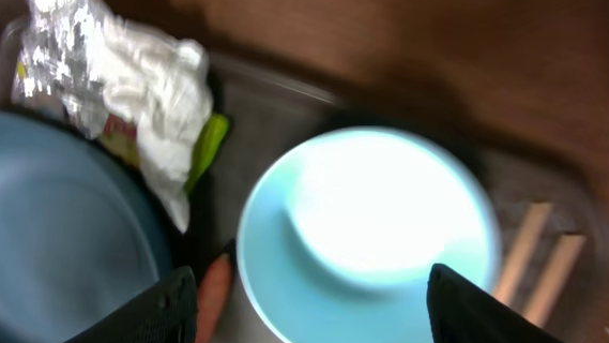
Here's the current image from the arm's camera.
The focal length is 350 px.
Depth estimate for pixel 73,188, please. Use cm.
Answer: The depth is 23.3 cm.
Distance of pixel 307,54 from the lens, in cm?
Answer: That's 20.6 cm.
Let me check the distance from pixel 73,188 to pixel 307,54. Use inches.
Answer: Roughly 7.1 in in a straight line.
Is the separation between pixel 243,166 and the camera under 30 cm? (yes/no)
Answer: Yes.
